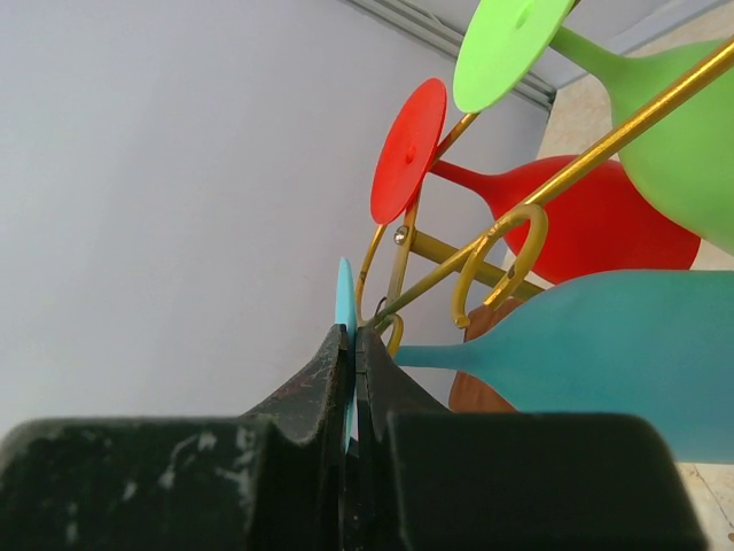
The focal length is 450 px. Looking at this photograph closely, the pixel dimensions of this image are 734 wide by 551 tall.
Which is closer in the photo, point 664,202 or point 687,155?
point 687,155

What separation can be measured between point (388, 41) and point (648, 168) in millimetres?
648

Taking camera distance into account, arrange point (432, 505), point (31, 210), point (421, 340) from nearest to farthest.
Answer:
point (432, 505)
point (31, 210)
point (421, 340)

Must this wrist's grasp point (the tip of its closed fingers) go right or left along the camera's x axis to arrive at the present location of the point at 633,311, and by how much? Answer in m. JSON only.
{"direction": "right", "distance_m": 0.085}

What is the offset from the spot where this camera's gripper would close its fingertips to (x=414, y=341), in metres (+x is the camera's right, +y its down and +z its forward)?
(0.083, 0.083, 0.597)

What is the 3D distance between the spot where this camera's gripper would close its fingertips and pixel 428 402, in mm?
63

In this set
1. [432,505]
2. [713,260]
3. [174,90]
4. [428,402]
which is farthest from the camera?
[174,90]

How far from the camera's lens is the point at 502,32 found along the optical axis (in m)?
0.168

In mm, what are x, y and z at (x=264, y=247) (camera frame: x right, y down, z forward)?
(-156, -49, 685)

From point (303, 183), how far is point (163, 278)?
0.823ft

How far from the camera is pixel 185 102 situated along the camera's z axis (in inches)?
25.53

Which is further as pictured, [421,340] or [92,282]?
[421,340]

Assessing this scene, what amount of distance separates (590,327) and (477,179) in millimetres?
121

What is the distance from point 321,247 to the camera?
27.97 inches

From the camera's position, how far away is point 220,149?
0.665 metres

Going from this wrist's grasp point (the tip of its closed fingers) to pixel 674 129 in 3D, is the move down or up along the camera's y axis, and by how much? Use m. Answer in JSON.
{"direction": "up", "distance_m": 0.078}

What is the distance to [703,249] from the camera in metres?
0.420

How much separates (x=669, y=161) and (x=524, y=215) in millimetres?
117

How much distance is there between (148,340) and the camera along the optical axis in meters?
0.641

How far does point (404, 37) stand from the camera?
743 mm

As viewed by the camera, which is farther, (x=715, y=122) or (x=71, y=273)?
(x=71, y=273)

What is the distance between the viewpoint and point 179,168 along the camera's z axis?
2.126 ft

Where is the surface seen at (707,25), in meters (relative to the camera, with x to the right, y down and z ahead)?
(0.388, -0.289, 0.508)

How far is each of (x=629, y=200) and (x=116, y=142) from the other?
64.3 cm

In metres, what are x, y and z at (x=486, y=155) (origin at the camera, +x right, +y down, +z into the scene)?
(0.212, -0.218, 0.790)

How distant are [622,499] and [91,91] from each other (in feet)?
2.482

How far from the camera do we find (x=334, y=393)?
95mm
